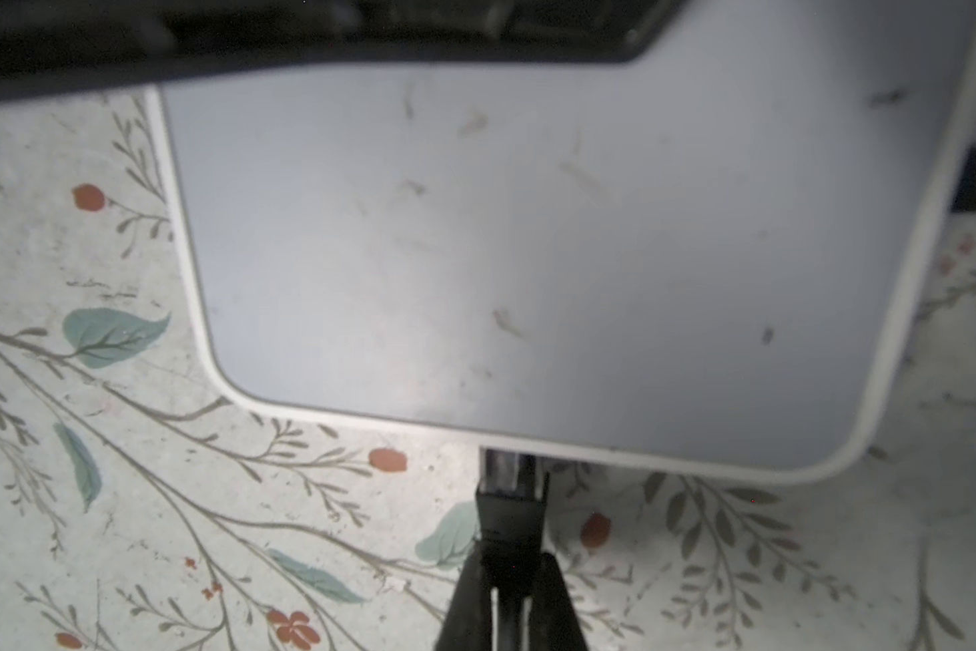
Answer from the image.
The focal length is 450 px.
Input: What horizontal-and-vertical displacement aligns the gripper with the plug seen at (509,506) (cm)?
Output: About 0.0 centimeters to the right and 2.4 centimeters up.
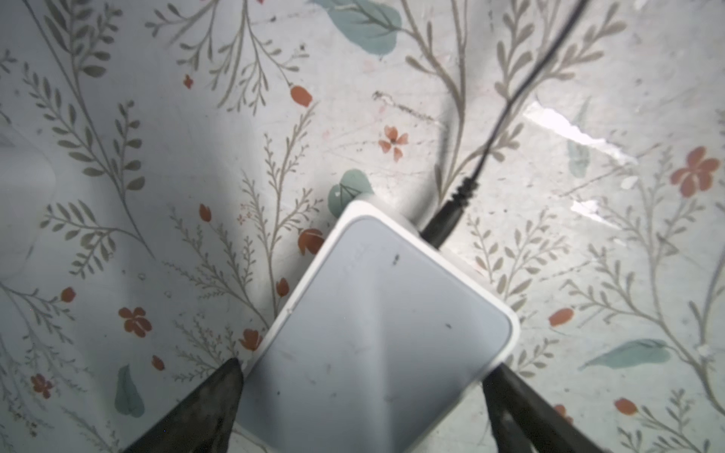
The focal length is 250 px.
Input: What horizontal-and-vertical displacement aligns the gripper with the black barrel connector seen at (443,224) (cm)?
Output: About 3.2 centimeters to the right and 4.5 centimeters up.
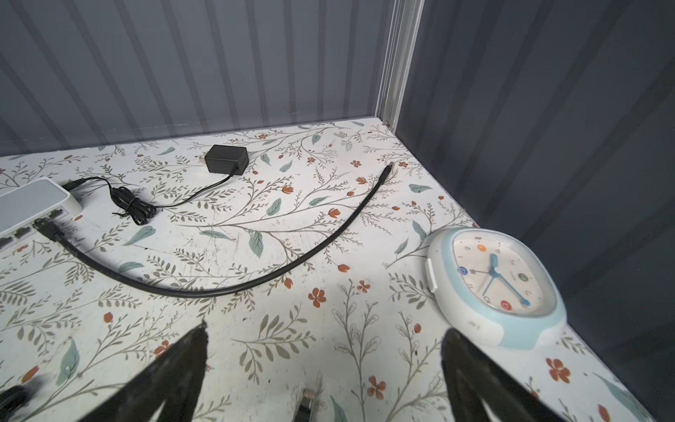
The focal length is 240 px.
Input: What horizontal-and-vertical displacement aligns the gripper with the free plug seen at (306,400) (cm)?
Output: About 1.2 centimeters to the left and 10.4 centimeters down.
